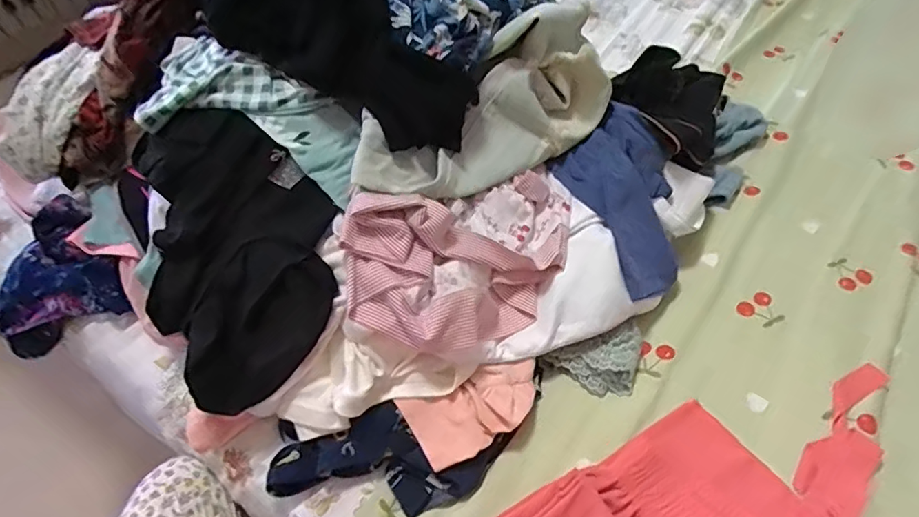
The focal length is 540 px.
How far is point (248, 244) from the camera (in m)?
0.498
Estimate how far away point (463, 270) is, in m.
0.517
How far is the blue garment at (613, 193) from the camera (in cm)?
60.5
